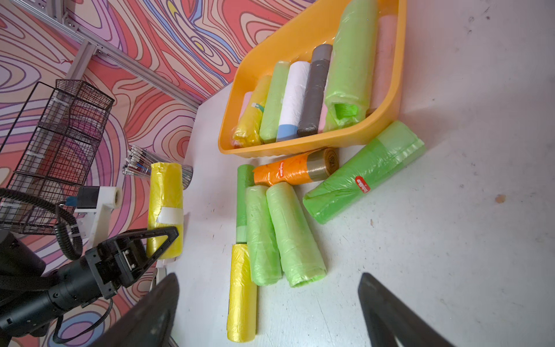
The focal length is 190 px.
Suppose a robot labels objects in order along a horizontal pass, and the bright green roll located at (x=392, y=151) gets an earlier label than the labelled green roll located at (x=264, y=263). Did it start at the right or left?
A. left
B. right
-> B
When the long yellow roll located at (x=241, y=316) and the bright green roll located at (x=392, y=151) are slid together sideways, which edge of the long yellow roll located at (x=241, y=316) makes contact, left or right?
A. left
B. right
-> B
